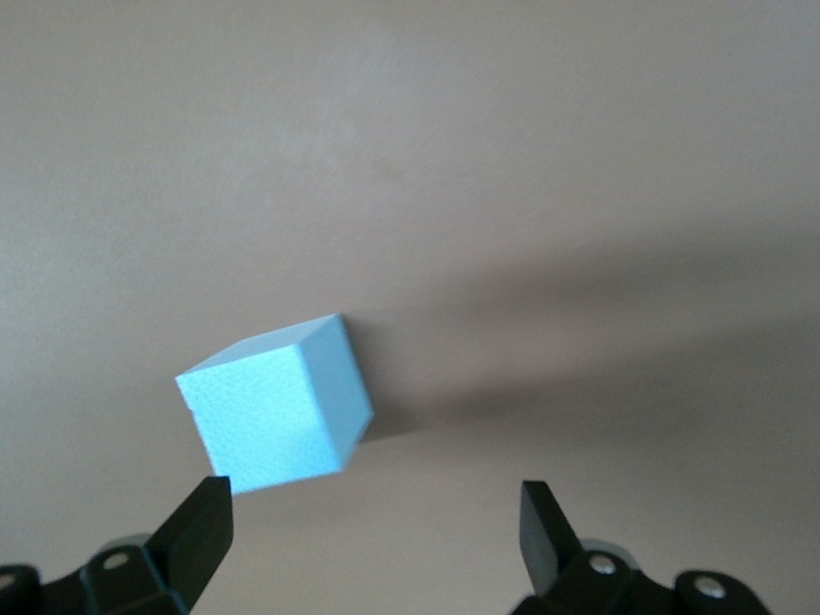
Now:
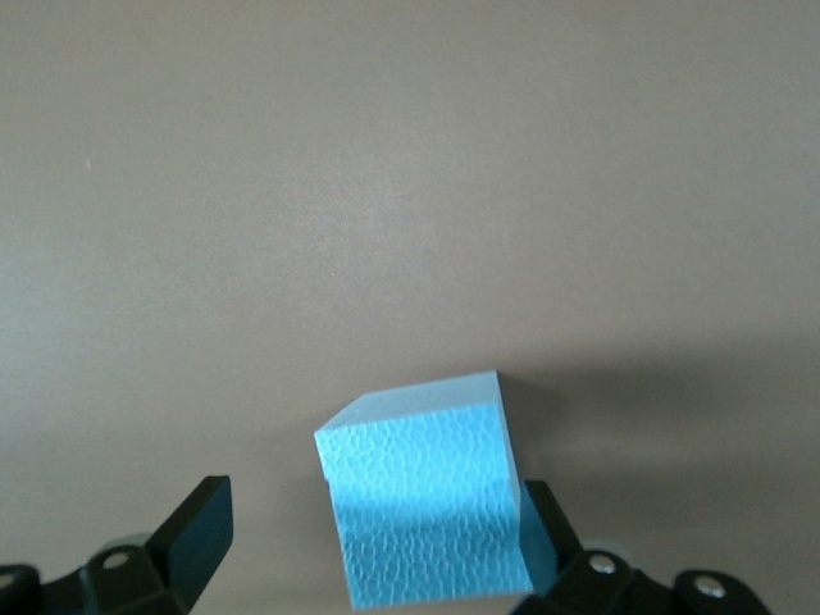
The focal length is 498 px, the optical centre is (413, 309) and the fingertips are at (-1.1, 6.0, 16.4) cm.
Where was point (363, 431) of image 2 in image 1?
[209, 373]
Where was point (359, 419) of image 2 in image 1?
[210, 364]
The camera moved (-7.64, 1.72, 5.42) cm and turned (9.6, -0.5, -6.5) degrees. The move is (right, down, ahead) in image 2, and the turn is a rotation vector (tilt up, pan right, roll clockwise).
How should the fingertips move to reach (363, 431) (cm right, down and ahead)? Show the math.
Match in image 1: (209, 373)
Lens distortion: small
Without the rotation = (209, 373) rotated by (-9.6, 0.5, 6.5) degrees = (197, 436)
Parallax in x = 197 - 363 = -166 px
Pixels from centre = 197 - 413 = -216 px
Depth = (focal length * move right - pixels from centre * move ahead) / parallax = (498 * (-7.64) - (-216) * 5.42) / (-166) = (-3804.72 - (-1170.72)) / (-166) = -2634 / (-166) = 15.9 cm
Right of the camera = (x - centre x) * depth / focal length = (363 - 413) * 15.9 / 498 = -1.6 cm
Down from the camera = (y - centre y) * depth / focal length = (431 - 309) * 15.9 / 498 = 3.9 cm
Offset = (right, down, depth) - fingertips = (-1.6, 3.9, 15.9) - (-1.1, 6.0, 16.4) = (-0.5, -2.1, -0.5) cm
Between the fingers? no
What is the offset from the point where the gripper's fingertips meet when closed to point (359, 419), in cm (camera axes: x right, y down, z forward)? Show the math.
Match in image 1: (210, 364)
Lens distortion: small
Without the rotation = (210, 364) rotated by (-9.6, 0.5, 6.5) degrees = (199, 426)
Parallax in x = 199 - 359 = -160 px
Pixels from centre = 199 - 413 = -214 px
Depth = (focal length * move right - pixels from centre * move ahead) / parallax = (498 * (-7.64) - (-214) * 5.42) / (-160) = (-3804.72 - (-1159.88)) / (-160) = -2644.84 / (-160) = 16.5 cm
Right of the camera = (x - centre x) * depth / focal length = (359 - 413) * 16.5 / 498 = -1.8 cm
Down from the camera = (y - centre y) * depth / focal length = (419 - 309) * 16.5 / 498 = 3.6 cm
Offset = (right, down, depth) - fingertips = (-1.8, 3.6, 16.5) - (-1.1, 6.0, 16.4) = (-0.7, -2.4, 0.1) cm
Between the fingers? no
